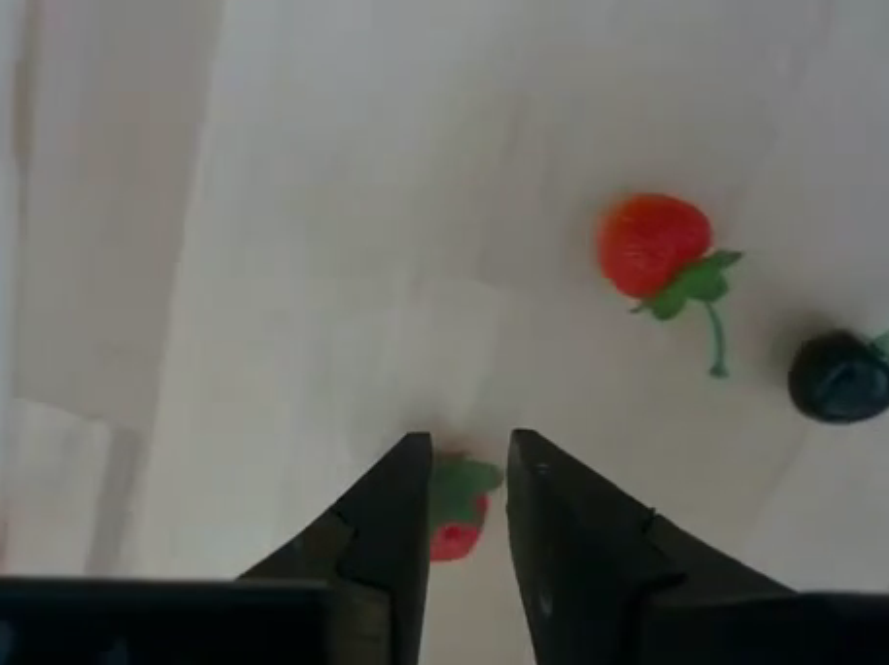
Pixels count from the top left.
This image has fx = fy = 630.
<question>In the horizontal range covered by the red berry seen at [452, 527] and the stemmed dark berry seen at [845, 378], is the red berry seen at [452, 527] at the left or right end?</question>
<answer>left</answer>
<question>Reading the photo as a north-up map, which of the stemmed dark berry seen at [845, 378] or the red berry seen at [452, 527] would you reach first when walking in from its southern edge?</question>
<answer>the red berry</answer>
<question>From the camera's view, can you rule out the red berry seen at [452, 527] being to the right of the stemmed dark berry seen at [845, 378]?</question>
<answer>yes</answer>
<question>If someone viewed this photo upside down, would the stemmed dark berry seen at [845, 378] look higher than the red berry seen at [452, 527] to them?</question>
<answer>no</answer>
